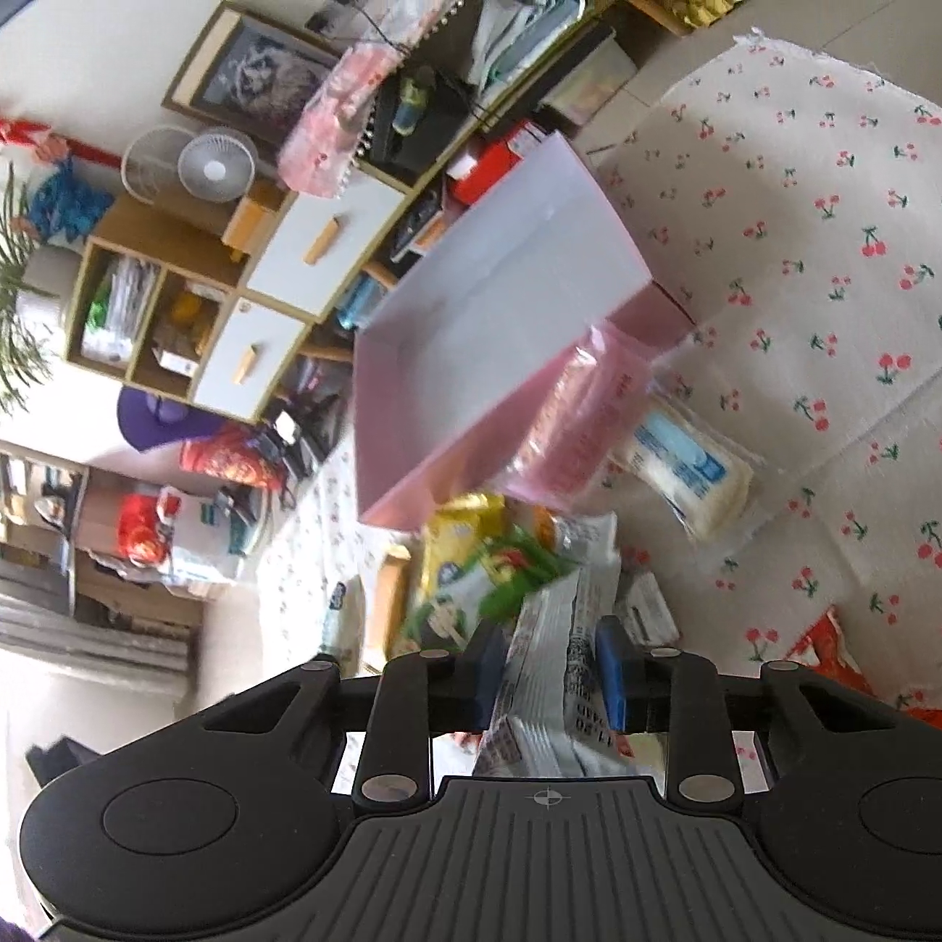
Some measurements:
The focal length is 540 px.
> Which is it for the pink box at column 432, row 470 to reach the orange-red packet at column 838, row 653: farther from the camera, or closer to it?
closer
> Does the orange-red packet at column 838, row 653 need to move down or up in the image so that it reaches the pink packet at column 585, row 419?
up
> Can you tell me if the pink packet at column 585, row 419 is right or left of the pink box at column 432, row 470 in this shot?
right
> If the pink packet at column 585, row 419 had to go to where the white-blue bread packet at column 693, row 470 is, what would the move be in the camera's left/right, up/down and forward/back directions? (in centimeters) Positive means right and up and forward.
4.4, -2.5, -2.6
